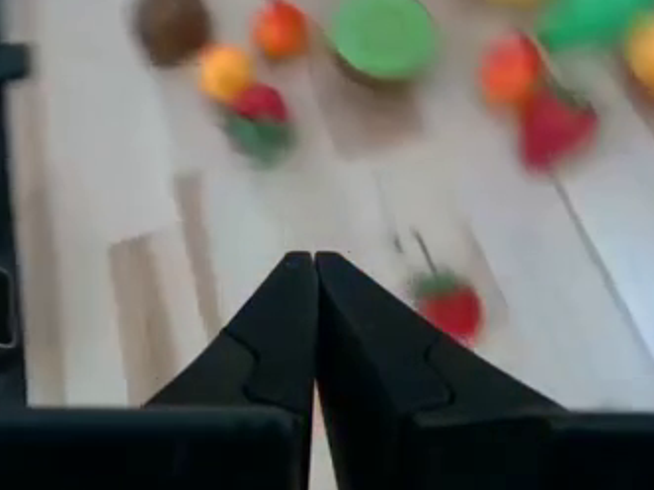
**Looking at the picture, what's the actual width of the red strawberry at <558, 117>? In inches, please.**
about 1.3in

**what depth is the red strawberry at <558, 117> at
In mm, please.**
about 270mm

